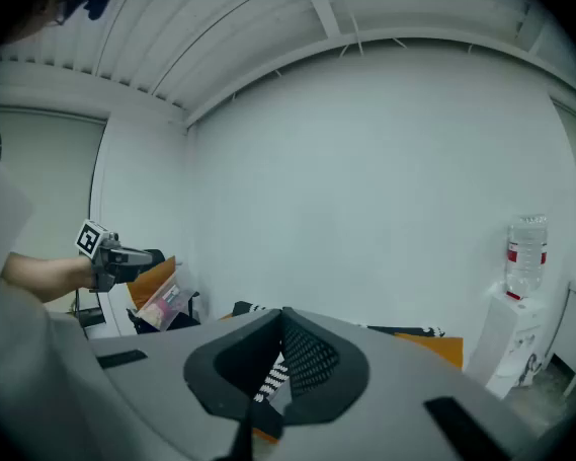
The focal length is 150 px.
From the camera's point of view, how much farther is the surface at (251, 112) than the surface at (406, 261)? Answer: 525 mm
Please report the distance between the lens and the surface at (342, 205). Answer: 891 mm
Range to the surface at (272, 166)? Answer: 1125 mm
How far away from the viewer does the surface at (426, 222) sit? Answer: 667 mm
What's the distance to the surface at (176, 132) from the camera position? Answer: 1535 mm
